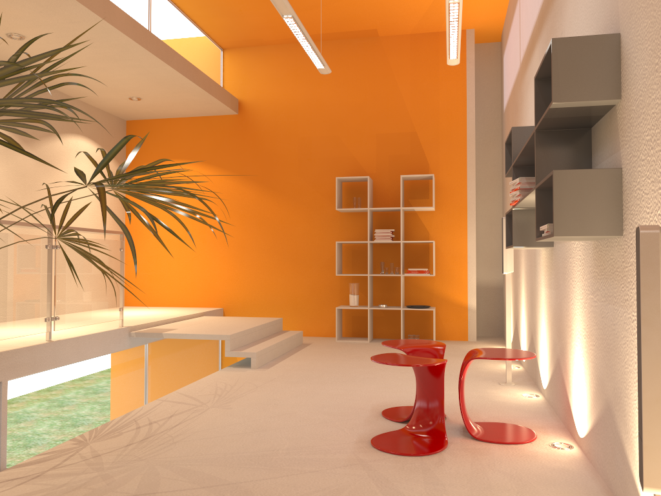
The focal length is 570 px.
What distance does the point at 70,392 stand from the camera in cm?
464

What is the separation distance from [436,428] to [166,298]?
18.1 feet

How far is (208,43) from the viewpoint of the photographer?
7.33m

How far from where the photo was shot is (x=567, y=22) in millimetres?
3210

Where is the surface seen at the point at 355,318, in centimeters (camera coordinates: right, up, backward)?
(32, -90, -729)

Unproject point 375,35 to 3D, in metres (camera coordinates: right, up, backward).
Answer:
(0.57, 2.71, -7.29)

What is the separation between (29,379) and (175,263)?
371 centimetres

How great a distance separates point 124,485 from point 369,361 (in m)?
3.32

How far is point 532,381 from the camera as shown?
4.62 m

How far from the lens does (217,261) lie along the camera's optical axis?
25.3 ft

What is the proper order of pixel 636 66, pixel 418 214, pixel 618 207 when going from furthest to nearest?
pixel 418 214 → pixel 618 207 → pixel 636 66

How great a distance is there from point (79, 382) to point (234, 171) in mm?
3717

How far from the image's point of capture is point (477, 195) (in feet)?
24.6

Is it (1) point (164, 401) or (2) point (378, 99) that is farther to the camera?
(2) point (378, 99)

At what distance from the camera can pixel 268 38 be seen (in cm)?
739

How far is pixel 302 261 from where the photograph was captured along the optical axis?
746cm

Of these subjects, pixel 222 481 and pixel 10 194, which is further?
pixel 10 194

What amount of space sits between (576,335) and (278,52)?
5.85 meters

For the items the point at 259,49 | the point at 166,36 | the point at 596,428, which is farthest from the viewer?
the point at 259,49

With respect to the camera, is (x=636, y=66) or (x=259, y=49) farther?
(x=259, y=49)

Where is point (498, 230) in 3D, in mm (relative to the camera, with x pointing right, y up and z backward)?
(2187, 231, -7444)

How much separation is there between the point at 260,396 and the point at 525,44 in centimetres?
372

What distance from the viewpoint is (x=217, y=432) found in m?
3.22
